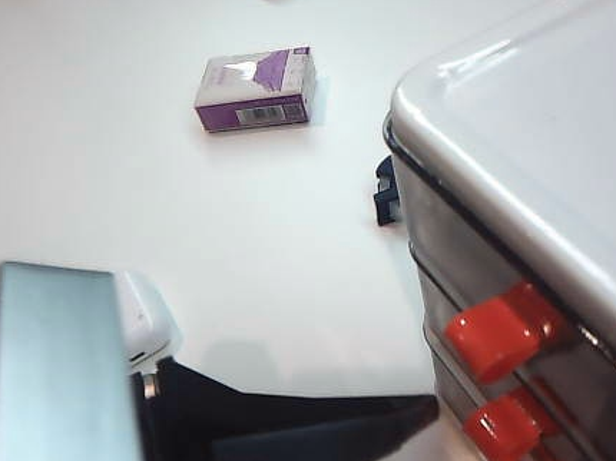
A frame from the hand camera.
What's the real length of the purple-and-white box at 265,89, longest dimension in meters? Roughly is fine.
Answer: 0.08
